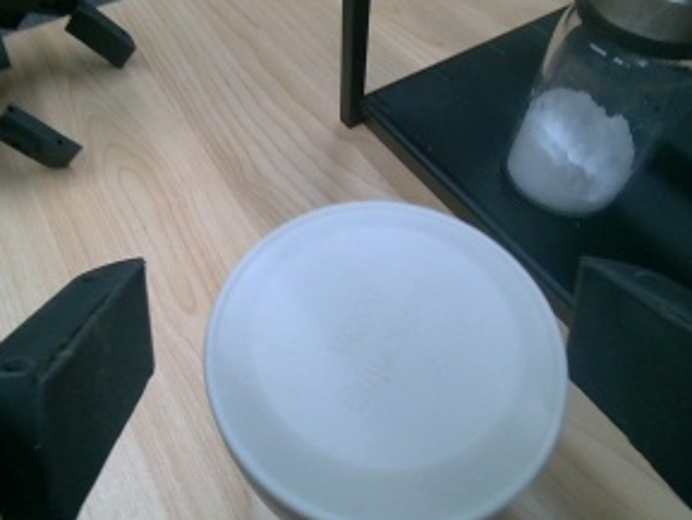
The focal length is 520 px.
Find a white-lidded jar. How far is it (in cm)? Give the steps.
Pixel: (386, 360)
Opposite edges: (204, 367), (566, 367)
Size in pixels = 566 - 204 = 362 px
Real size: about 5.1 cm
Depth = focal length * real size / size in pixels = 520 * 5.1 / 362 = 7.3 cm
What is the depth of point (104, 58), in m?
0.33
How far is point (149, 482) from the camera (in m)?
0.18
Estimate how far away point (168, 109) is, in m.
0.30
